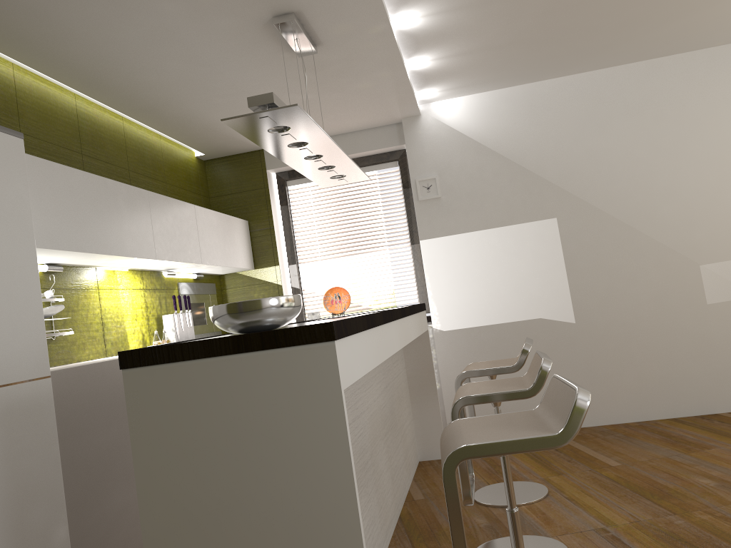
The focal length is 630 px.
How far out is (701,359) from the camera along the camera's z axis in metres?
4.78

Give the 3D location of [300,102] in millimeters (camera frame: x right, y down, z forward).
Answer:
(-458, -1217, 4487)

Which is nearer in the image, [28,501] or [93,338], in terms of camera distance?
[28,501]

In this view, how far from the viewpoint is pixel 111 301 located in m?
3.91

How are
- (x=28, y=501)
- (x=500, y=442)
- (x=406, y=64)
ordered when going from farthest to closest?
1. (x=406, y=64)
2. (x=28, y=501)
3. (x=500, y=442)

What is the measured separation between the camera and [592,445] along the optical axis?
14.3 feet

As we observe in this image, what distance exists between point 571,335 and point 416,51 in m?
2.47

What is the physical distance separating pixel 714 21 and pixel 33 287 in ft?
14.7

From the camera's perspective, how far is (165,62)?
3518mm

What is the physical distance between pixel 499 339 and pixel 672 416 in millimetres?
1402

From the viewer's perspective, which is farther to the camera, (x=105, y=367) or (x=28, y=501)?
(x=105, y=367)

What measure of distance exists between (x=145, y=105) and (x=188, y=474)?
300 cm

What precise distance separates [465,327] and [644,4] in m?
2.58

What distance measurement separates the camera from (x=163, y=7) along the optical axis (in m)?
2.93

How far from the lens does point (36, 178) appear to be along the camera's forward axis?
2888mm

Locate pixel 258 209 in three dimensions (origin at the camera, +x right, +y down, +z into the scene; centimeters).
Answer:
(-94, -57, 556)

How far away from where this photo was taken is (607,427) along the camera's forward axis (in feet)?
15.8

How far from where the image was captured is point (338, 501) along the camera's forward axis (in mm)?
1745

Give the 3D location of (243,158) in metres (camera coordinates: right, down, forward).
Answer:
(-1.08, -1.02, 5.60)

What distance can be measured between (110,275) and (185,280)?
1022 mm

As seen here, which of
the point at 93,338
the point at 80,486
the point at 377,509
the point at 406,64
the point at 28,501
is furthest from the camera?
the point at 406,64

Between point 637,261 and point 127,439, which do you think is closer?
point 127,439

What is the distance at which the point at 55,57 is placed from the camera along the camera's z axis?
3.27 m
